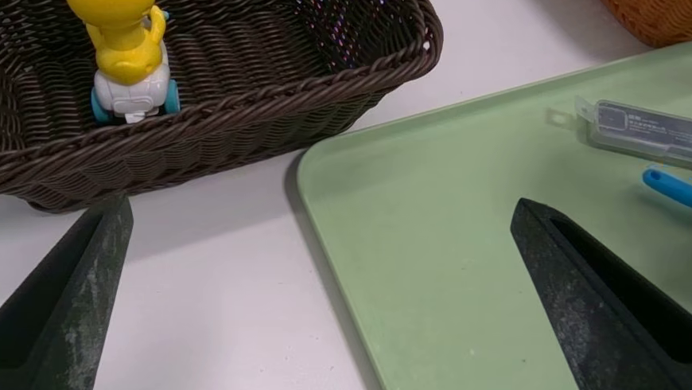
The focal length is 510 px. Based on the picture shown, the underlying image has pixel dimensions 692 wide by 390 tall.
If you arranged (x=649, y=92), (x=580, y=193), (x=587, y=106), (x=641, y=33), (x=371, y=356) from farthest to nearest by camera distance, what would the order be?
(x=641, y=33)
(x=649, y=92)
(x=587, y=106)
(x=580, y=193)
(x=371, y=356)

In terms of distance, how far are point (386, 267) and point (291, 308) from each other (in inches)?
2.61

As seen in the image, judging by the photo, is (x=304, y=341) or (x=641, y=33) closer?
(x=304, y=341)

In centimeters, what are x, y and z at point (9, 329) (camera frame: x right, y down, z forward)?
(-5.1, 2.0, 7.1)

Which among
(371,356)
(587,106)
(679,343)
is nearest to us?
(679,343)

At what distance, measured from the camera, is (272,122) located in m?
0.309

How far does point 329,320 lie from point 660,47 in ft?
1.226

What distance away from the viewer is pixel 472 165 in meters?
0.382

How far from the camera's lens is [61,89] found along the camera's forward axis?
1.186ft

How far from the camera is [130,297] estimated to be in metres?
0.300

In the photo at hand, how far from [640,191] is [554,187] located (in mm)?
61

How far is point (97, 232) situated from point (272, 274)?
0.742 ft

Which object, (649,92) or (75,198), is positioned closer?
(75,198)

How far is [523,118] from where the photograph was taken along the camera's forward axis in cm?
41.1

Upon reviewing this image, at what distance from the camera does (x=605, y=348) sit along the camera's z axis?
0.300 ft

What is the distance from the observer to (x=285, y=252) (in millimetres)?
330

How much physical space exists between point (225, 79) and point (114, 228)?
0.982 ft

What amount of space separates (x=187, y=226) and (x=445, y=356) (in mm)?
181

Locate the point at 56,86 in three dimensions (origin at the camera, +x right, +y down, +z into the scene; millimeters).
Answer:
(-214, -81, 360)

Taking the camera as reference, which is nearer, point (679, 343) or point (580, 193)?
point (679, 343)

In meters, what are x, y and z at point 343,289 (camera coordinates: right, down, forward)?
(-0.003, 0.057, 0.310)

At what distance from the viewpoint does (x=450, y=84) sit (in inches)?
16.78

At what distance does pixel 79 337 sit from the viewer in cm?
8.2
